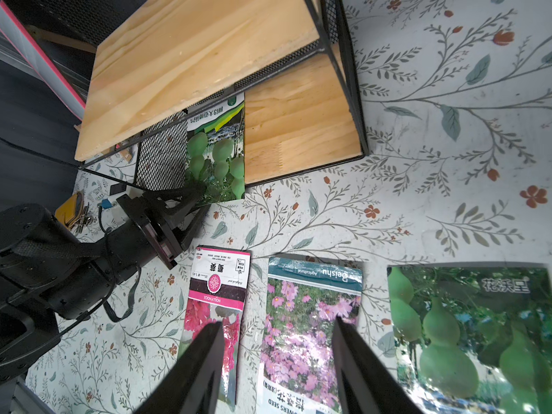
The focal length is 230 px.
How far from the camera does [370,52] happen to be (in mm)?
291

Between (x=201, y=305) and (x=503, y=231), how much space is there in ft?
1.170

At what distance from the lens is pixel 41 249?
0.731 ft

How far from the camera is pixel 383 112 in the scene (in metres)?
0.268

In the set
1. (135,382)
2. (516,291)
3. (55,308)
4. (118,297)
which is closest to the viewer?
(516,291)

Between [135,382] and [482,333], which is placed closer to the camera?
[482,333]

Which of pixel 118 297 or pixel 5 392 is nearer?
pixel 118 297

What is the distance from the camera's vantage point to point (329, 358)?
245mm

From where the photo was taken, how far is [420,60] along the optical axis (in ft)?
0.847

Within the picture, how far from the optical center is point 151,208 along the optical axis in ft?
0.999

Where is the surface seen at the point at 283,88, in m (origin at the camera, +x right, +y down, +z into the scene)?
(0.010, -0.159, 0.332)

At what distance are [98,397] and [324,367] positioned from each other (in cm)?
43.8

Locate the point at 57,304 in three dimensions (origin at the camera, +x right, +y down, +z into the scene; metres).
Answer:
(-0.236, 0.099, 0.257)

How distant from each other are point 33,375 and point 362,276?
0.786 meters

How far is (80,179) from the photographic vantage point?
25.39 inches

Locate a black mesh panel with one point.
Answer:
(161, 161)

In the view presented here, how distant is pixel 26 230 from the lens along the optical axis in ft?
0.701
